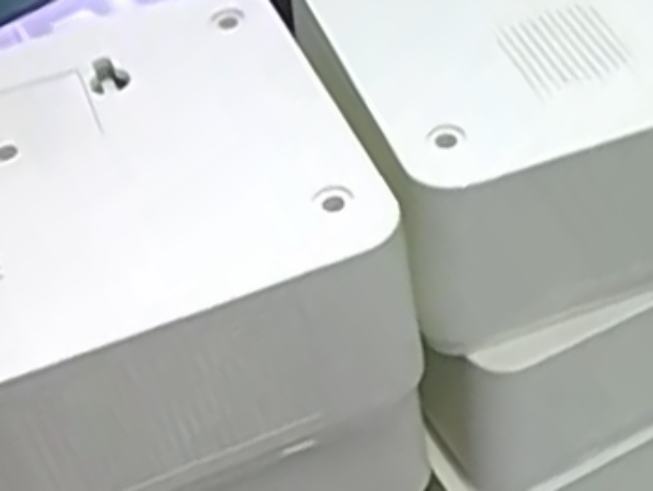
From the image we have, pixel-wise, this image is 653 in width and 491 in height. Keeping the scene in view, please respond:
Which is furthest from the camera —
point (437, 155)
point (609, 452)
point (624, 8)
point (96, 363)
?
point (609, 452)

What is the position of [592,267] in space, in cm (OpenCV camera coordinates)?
(6.2, 0.5, 27.7)

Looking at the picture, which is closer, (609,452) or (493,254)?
(493,254)

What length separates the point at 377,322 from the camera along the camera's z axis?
0.252 m

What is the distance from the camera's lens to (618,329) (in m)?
0.295

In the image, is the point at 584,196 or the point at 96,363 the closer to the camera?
the point at 96,363

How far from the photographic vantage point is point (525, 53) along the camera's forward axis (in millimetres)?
275

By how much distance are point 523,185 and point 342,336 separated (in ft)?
0.164

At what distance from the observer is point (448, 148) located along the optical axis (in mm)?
258

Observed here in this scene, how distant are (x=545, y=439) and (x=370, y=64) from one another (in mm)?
108

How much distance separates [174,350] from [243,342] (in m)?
0.013

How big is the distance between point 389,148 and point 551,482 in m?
0.119

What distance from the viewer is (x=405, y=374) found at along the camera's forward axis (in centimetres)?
26.6

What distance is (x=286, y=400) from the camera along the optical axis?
0.831 feet

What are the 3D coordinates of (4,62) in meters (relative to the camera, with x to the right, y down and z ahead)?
(-0.075, -0.043, 0.289)

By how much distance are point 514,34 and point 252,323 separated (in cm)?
9.8

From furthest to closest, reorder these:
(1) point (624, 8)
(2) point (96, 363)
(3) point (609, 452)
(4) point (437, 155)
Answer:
(3) point (609, 452)
(1) point (624, 8)
(4) point (437, 155)
(2) point (96, 363)

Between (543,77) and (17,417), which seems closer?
(17,417)

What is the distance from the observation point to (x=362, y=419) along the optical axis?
26.9 centimetres

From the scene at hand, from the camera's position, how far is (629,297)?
28.9 centimetres

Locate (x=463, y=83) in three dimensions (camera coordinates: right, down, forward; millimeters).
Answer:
(31, -36, 269)

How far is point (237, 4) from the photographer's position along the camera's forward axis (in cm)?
29.4
